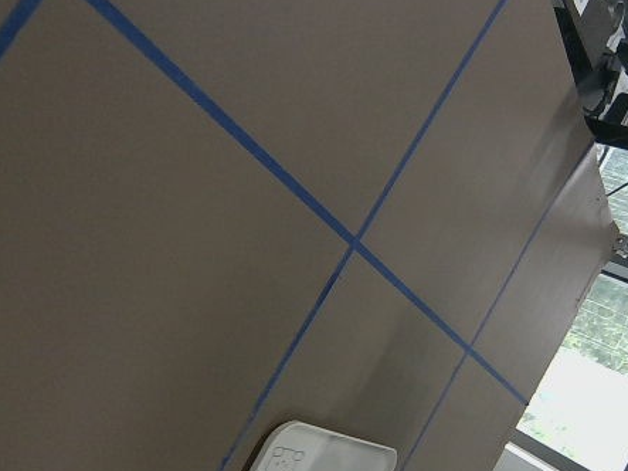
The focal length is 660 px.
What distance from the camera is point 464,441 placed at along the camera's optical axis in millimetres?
1126

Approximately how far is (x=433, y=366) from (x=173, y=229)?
21.12 inches

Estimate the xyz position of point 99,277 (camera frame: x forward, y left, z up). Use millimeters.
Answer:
(482, 155, -30)

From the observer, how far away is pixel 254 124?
53.6 centimetres

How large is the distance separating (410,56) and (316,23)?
0.137 meters

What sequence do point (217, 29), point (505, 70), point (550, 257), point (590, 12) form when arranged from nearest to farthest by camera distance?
1. point (217, 29)
2. point (505, 70)
3. point (590, 12)
4. point (550, 257)

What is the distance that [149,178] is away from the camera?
48.4 cm

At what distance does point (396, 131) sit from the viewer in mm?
676

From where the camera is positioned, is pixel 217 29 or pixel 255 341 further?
pixel 255 341

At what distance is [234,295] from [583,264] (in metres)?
0.881

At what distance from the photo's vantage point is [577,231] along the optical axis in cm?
115.8

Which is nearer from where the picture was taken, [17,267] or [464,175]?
[17,267]

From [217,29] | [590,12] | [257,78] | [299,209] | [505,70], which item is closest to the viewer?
[217,29]

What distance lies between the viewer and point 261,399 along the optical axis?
2.205 feet

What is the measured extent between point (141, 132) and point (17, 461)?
0.258 m

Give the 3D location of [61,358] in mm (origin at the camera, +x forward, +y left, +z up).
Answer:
(484, 184, -89)

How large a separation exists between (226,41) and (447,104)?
12.47 inches

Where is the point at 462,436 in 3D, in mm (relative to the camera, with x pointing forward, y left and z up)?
(1112, -255, -344)

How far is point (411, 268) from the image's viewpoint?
795 mm

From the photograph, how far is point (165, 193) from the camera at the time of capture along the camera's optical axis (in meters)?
0.498

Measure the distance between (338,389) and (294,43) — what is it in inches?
16.25

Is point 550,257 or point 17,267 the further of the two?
point 550,257

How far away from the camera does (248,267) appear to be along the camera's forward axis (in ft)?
1.937
